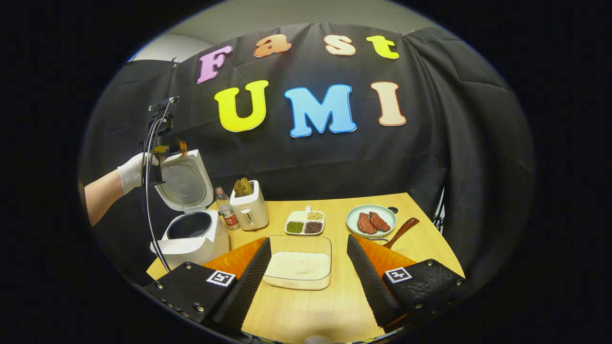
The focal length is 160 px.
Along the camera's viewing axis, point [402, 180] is 789 mm out.
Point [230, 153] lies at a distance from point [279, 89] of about 490 mm.
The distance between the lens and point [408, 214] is 540 mm.
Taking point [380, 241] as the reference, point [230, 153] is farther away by 371 mm.
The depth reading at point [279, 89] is 680 mm.
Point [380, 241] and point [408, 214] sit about 221 mm from each other.
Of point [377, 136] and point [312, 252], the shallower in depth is point [312, 252].
